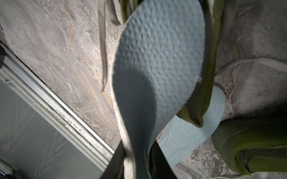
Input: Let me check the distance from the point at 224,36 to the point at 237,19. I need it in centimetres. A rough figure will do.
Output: 2 cm
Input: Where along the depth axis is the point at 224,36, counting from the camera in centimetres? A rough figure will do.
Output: 15 cm
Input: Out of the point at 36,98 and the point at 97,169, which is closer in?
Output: the point at 36,98
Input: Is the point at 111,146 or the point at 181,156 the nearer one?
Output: the point at 181,156
